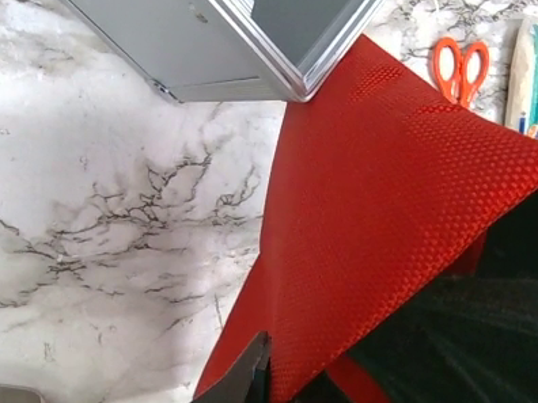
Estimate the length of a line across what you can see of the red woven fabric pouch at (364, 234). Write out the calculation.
Actual size ≈ 7.1 cm
Endpoints: (270, 395), (446, 98)
Size in pixels = sqrt((446 - 270)^2 + (395 - 98)^2) = 345 px
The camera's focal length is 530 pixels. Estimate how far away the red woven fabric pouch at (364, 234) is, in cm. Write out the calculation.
Depth = focal length * actual size / size in pixels = 530 * 7.1 / 345 = 10.9 cm
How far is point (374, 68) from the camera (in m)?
0.144
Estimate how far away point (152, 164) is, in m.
0.240
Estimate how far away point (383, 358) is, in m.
0.120
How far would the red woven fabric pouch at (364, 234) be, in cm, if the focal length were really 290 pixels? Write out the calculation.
Depth = focal length * actual size / size in pixels = 290 * 7.1 / 345 = 6.0 cm
